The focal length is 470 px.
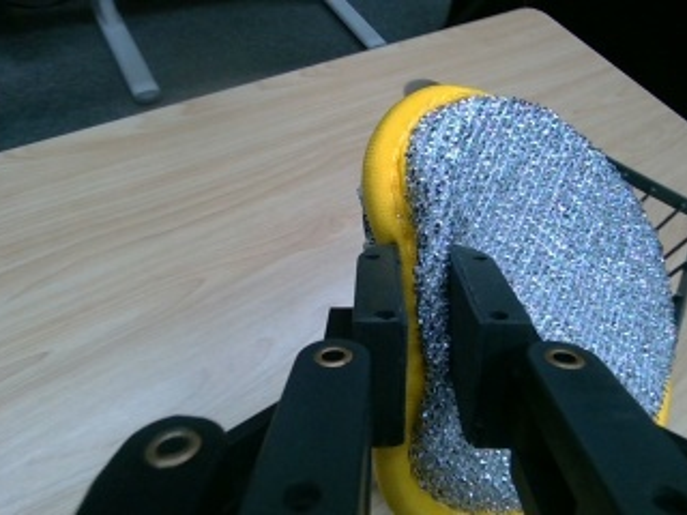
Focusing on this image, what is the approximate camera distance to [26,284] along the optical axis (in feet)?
1.02

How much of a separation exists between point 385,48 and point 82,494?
0.46 m

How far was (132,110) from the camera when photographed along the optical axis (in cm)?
127.2

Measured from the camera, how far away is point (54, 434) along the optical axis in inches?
10.49

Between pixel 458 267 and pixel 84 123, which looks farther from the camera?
pixel 84 123

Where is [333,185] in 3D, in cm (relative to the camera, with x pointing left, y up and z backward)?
(0.7, 5.9, -38.3)

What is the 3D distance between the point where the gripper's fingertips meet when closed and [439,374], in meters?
0.03

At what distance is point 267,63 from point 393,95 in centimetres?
111.8

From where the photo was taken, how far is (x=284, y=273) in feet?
1.10

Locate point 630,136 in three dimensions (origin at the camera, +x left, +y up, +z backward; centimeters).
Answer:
(-29.6, 12.5, -45.9)

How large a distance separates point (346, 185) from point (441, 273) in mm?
294

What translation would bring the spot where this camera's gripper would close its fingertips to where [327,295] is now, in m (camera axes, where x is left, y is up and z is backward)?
(0.028, -0.019, -0.216)

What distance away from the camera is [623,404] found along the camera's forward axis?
5.7 cm

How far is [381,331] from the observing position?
0.245 feet

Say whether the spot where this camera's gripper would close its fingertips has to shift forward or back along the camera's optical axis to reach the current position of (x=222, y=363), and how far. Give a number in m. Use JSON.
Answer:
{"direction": "forward", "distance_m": 0.184}

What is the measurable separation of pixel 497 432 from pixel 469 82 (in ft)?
1.51

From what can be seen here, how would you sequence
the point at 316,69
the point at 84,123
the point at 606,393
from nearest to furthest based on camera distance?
the point at 606,393
the point at 316,69
the point at 84,123

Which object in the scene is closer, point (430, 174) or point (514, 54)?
point (430, 174)

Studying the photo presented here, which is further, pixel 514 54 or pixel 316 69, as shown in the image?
pixel 514 54

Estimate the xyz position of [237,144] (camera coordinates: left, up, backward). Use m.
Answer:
(0.088, 0.094, -0.395)

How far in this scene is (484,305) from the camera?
0.256 ft

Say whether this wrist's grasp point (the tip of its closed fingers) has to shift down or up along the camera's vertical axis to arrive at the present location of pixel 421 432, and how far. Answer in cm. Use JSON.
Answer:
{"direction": "down", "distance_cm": 2.8}

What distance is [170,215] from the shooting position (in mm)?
352

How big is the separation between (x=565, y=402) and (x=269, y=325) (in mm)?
267

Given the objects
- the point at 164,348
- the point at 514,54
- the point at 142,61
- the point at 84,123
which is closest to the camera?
the point at 164,348

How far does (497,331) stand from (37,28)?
5.726 feet

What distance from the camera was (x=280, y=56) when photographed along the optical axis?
1.47 meters
